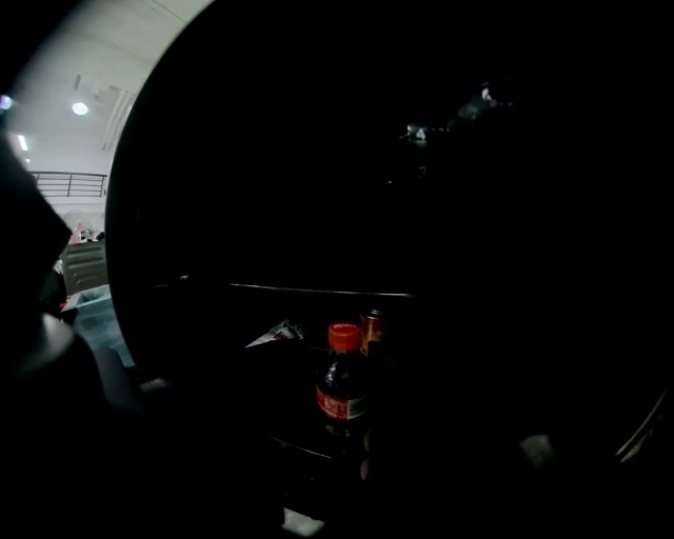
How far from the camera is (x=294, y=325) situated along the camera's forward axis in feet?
1.15

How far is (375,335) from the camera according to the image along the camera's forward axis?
26.2 cm

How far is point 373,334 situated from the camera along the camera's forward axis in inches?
10.36
